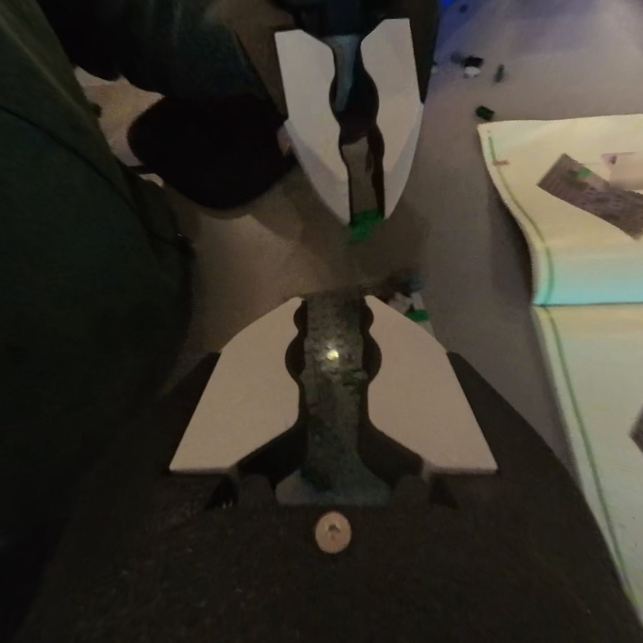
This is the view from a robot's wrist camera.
**Question:** Is the gap between the camera and the surface at 212,96 smaller than 20 cm? (yes/no)
**Answer:** no

**Question:** How much farther from the camera is the surface at 292,188 than the surface at 504,352, in centimetres? No need to be exact. Reply in plain English.
**Answer:** Something like 9 cm.

**Question:** Estimate the depth separation of the surface at 84,465 relative to the surface at 273,8. I need it in centimetres. No need to be exact. Reply in plain English.
**Answer:** Roughly 4 cm.

**Question:** How far back from the lens is the surface at 602,399, in centimetres? No need to be exact. Reply in plain English.
**Answer:** It's roughly 17 cm from the lens.

**Question:** what depth is the surface at 229,456 at
I need it in centimetres. No need to be exact. Reply in plain English.
**Answer:** 7 cm from the camera.

